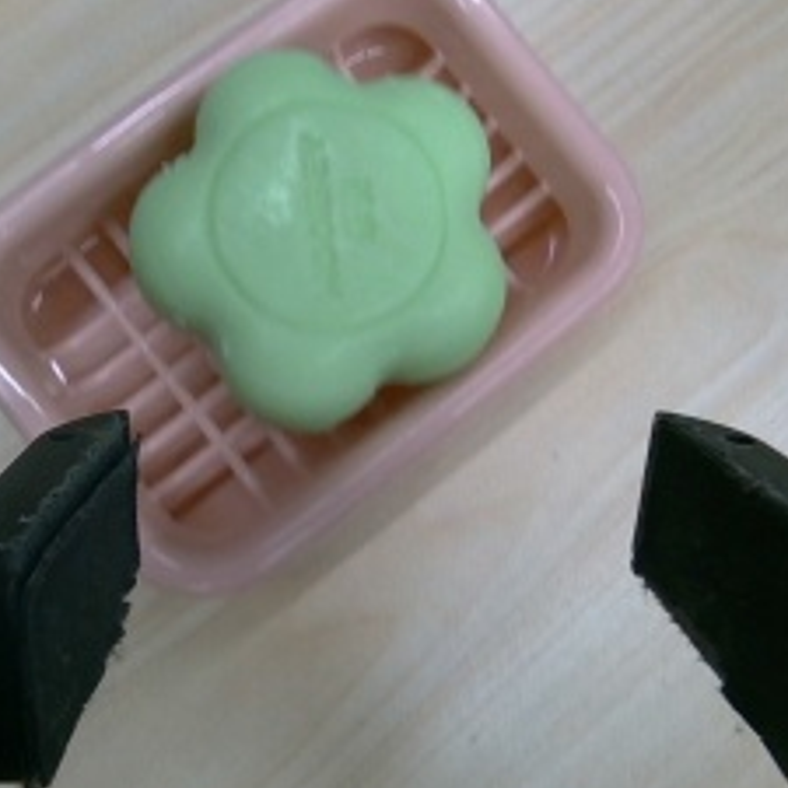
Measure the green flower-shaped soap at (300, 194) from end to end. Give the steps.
Physical size ≈ 6.4 cm
Endpoints: (210, 93), (457, 370)
Apparent size = √((457 - 210)² + (370 - 93)²) = 371 px
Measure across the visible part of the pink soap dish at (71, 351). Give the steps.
Physical size ≈ 8.5 cm
Endpoints: (158, 92), (435, 440)
Apparent size = √((435 - 158)² + (440 - 92)²) = 445 px
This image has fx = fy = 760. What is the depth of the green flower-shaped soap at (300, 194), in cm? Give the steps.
Depth = focal length · physical size / apparent size = 760 · 6.4 / 371 = 13.1 cm
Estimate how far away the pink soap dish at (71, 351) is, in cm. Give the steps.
Depth = focal length · physical size / apparent size = 760 · 8.5 / 445 = 14.5 cm
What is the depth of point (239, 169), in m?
0.124
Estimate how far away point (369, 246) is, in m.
0.124
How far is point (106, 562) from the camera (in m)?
0.083
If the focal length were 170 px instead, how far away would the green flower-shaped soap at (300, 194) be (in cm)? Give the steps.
Depth = focal length · physical size / apparent size = 170 · 6.4 / 371 = 2.9 cm
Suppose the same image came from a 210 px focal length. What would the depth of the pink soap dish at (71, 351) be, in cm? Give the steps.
Depth = focal length · physical size / apparent size = 210 · 8.5 / 445 = 4.0 cm
